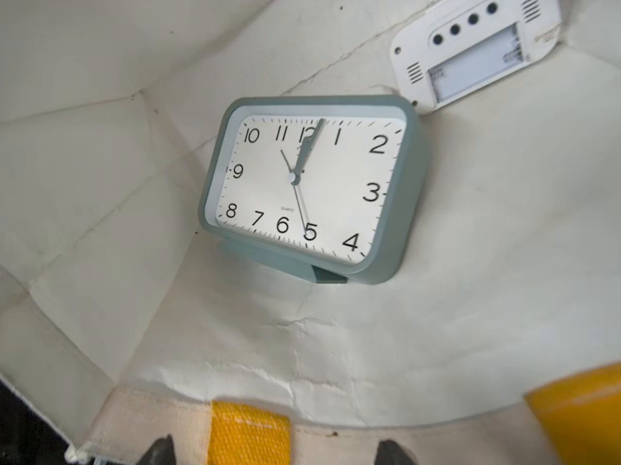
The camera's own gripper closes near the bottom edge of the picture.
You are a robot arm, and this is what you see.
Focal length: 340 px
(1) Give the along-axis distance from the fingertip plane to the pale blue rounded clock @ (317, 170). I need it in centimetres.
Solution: 12.0
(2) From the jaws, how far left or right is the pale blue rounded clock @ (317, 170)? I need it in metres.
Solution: right 0.023
